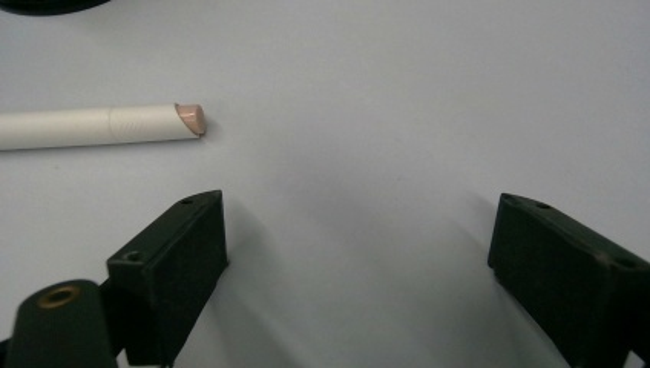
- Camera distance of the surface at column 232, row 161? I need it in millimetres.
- Approximately 117 millimetres
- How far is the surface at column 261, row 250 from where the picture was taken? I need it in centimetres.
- Approximately 10.2 centimetres
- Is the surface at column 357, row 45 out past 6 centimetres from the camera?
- Yes
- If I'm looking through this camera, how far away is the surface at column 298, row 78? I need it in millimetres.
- Approximately 135 millimetres
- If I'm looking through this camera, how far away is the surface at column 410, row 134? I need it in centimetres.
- Approximately 12.3 centimetres
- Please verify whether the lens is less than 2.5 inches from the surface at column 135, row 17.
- No
